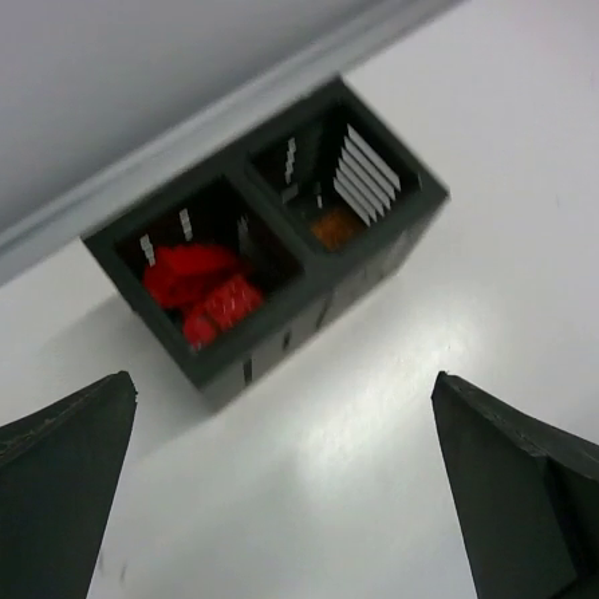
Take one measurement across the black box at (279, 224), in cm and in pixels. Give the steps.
Physical size ≈ 18.7 cm
Edge pixels: (148, 327), (393, 135)
Apparent size = √((393 − 148)² + (327 − 135)²) = 311 px
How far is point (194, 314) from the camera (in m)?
0.35
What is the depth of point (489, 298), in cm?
43.8
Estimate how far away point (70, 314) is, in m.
0.41
